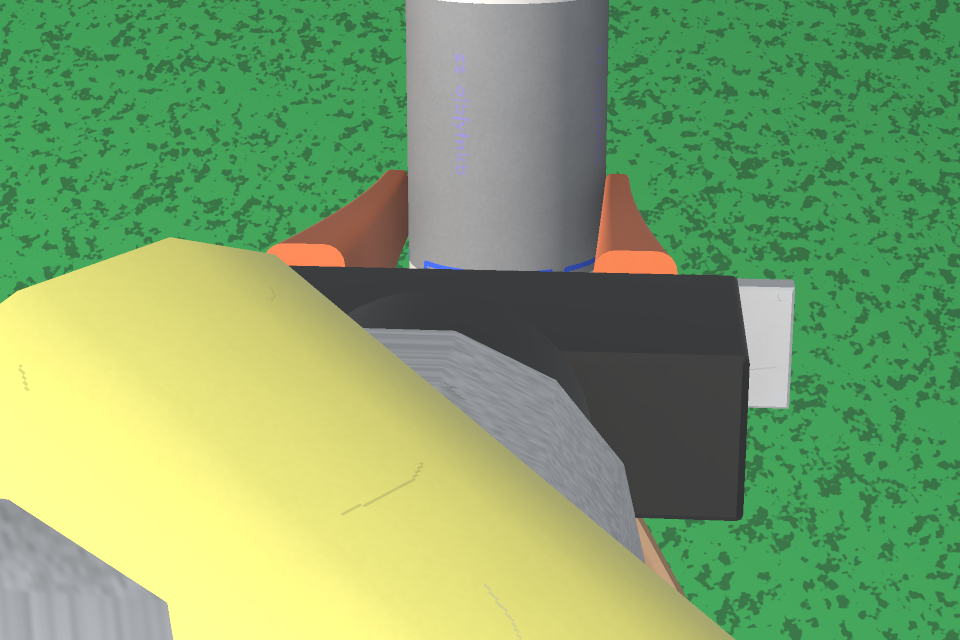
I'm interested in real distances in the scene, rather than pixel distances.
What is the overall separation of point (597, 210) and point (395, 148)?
128.0 centimetres

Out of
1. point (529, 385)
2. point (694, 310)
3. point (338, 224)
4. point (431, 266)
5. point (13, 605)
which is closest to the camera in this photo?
point (13, 605)

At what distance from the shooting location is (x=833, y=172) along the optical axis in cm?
167.8

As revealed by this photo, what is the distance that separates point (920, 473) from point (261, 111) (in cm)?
67.0

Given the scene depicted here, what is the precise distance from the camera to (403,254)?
1642mm

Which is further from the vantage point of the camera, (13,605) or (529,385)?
(529,385)

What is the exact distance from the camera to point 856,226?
5.394 ft

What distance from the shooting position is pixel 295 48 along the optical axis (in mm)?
1781

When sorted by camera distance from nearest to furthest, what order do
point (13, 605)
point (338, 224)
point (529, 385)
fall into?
point (13, 605)
point (529, 385)
point (338, 224)

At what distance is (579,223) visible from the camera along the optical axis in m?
0.434

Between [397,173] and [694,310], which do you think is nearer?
[694,310]

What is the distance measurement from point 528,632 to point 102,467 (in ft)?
0.136

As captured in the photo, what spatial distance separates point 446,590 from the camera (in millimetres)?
169

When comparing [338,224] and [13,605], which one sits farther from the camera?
[338,224]

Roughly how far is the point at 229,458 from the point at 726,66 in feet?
5.300

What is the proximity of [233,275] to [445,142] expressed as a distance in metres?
0.230

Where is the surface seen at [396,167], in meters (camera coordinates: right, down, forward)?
(-0.074, -0.135, 1.696)

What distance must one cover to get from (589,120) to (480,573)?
0.267 metres

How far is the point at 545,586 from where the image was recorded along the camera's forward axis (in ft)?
0.569

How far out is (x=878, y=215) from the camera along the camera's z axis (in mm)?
1650

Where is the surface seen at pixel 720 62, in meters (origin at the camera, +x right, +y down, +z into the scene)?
(0.221, -0.237, 1.755)

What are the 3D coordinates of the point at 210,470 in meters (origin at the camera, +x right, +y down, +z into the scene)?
(-0.024, 0.014, 0.173)

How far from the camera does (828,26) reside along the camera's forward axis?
5.828 ft
